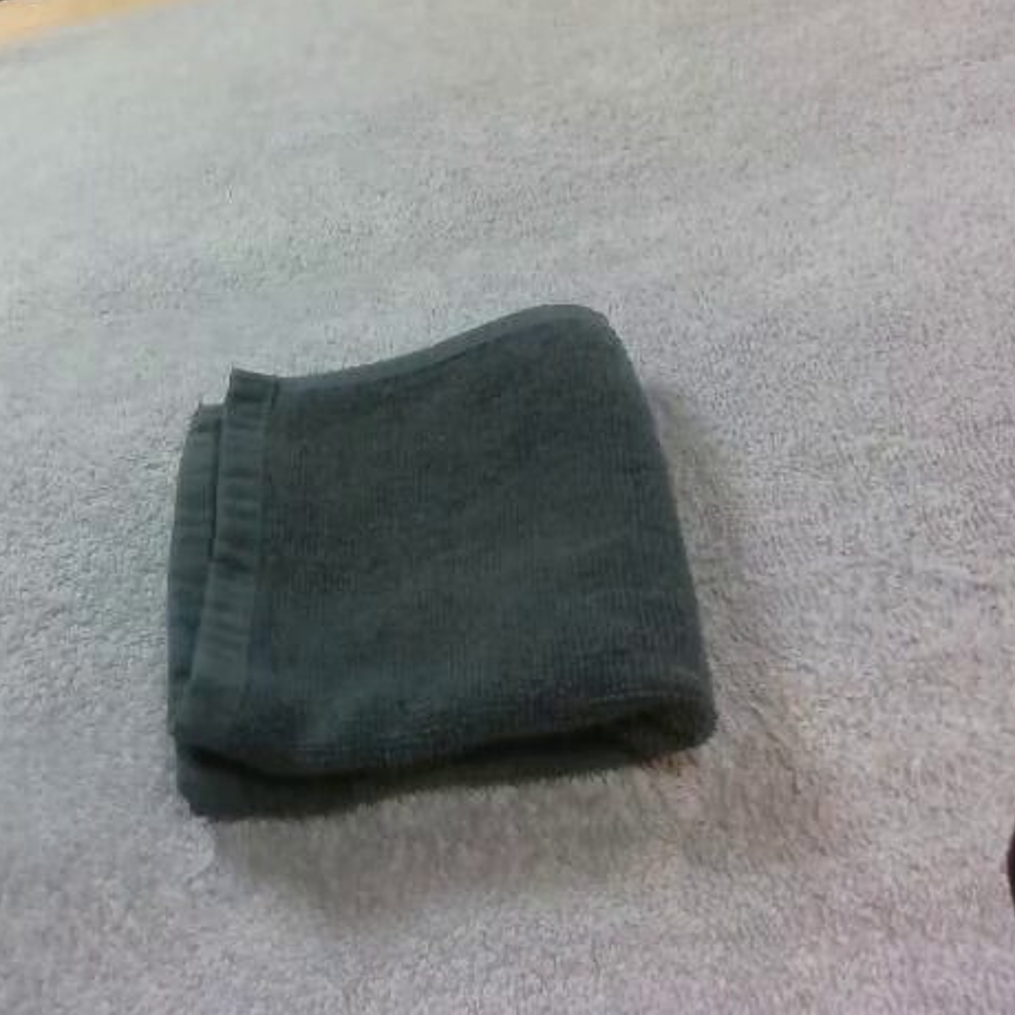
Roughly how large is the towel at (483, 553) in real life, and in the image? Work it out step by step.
Real size ≈ 13.9 cm
Endpoints: (171, 612), (675, 518)
Apparent size = √((675 − 171)² + (612 − 518)²) = 513 px
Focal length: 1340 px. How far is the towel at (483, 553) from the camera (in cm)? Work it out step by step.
Depth = focal length × real size / apparent size = 1340 × 13.9 / 513 = 36.3 cm
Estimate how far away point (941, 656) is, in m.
0.341
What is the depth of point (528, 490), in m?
0.376
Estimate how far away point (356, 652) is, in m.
0.355
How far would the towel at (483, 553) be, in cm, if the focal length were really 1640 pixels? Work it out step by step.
Depth = focal length × real size / apparent size = 1640 × 13.9 / 513 = 44.4 cm
